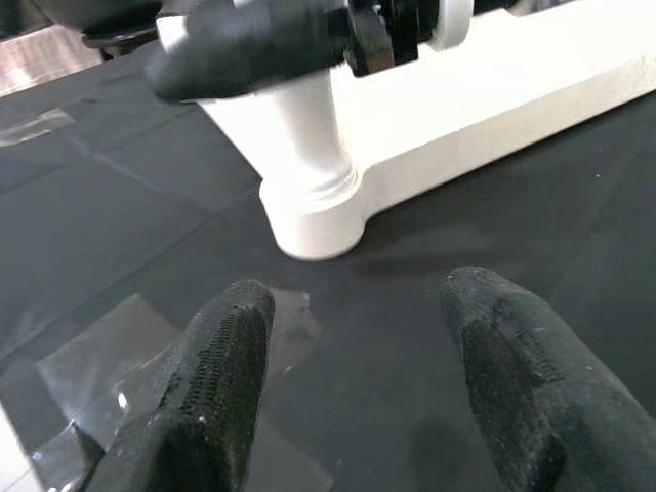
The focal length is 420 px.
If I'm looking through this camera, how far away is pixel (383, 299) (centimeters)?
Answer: about 23.2 centimeters
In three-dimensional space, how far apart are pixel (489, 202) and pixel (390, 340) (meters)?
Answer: about 0.123 meters
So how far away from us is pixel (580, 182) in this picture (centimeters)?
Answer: about 27.8 centimeters
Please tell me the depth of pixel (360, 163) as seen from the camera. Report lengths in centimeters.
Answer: about 25.1 centimeters
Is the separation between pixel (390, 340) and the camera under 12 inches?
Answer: yes
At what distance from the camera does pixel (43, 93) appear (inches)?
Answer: about 23.2 inches
